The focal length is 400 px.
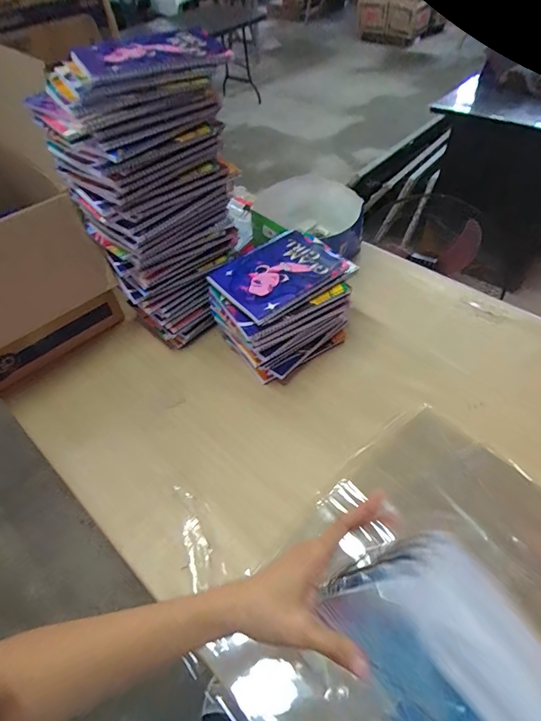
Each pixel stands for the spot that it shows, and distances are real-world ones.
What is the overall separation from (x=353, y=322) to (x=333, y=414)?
0.685 ft

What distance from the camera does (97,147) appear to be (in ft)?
1.69

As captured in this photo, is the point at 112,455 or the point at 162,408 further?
the point at 162,408

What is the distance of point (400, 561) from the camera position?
26.3cm

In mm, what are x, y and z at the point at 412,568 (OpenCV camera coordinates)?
(92, 135, 259)

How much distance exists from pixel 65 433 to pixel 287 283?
1.657 ft

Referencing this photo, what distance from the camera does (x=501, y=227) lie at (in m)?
2.21

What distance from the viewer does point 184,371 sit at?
32.18 inches

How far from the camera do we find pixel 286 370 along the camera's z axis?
2.500 ft

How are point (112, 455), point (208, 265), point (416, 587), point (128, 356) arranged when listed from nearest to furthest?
point (416, 587) → point (112, 455) → point (208, 265) → point (128, 356)

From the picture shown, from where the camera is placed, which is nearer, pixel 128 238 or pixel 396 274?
pixel 128 238

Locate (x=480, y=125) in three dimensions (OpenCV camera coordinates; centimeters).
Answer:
(112.2, -125.6, 212.5)

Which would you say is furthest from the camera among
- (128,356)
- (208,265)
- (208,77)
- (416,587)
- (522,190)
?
(522,190)

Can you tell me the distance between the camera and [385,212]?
2562mm

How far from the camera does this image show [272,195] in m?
1.06

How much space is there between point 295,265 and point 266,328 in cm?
14.0

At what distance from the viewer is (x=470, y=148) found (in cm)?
219.9

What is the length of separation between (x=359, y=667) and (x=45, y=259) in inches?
35.54

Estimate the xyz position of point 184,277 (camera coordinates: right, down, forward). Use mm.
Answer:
(-162, -155, 746)

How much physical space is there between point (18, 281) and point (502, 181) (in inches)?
92.63

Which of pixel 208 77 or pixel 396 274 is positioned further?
pixel 396 274

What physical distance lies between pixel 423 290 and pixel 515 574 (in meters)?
0.58

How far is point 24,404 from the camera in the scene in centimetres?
78.7
